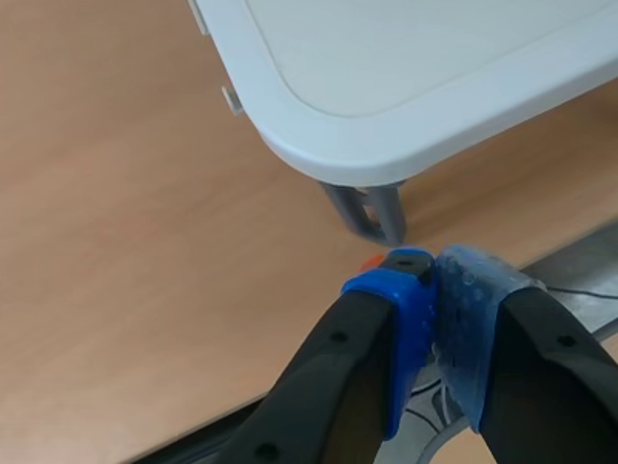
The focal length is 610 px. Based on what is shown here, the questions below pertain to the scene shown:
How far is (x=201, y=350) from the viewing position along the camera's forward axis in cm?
50.6

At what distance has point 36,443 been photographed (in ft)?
1.698

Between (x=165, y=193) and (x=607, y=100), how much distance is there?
1.247 feet

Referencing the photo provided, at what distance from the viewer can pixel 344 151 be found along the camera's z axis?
0.266 meters

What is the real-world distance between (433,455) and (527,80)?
294 millimetres

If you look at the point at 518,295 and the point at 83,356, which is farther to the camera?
the point at 83,356

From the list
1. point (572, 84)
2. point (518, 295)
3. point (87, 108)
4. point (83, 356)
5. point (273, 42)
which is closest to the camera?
point (518, 295)

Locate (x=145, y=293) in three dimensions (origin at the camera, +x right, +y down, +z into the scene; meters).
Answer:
(-0.136, 0.053, 0.529)

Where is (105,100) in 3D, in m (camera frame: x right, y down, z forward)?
(-0.184, -0.119, 0.582)

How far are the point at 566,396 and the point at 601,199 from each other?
42.6 centimetres

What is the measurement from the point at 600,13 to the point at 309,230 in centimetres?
29.8

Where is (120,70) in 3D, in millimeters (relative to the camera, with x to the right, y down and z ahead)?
(-171, -149, 587)

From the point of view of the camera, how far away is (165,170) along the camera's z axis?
21.73 inches

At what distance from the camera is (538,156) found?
473 mm

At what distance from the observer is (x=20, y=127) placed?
0.595m

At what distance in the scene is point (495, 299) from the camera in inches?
4.04

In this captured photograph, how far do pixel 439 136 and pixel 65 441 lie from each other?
41.8 cm

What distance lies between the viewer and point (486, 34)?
0.264 meters

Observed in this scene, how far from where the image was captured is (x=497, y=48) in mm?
262

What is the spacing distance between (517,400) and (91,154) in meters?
0.538

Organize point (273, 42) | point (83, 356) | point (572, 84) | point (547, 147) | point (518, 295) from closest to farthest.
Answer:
point (518, 295)
point (572, 84)
point (273, 42)
point (547, 147)
point (83, 356)

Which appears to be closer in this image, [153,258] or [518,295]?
[518,295]
